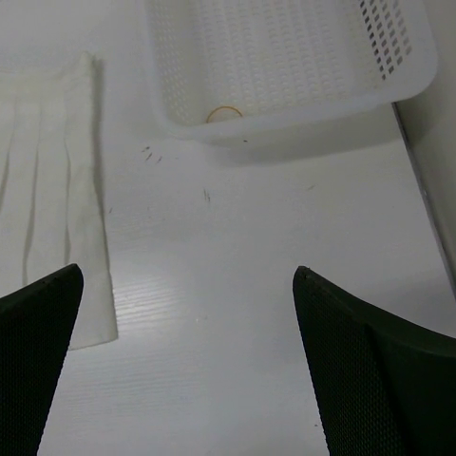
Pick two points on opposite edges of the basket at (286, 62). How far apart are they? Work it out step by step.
Physical size ≈ 26.3 cm
Edges: (147, 70), (435, 70)
Size in the image = 435 − 147 = 288 px
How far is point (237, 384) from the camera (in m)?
0.391
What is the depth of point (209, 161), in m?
0.444
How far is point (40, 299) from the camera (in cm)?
11.0
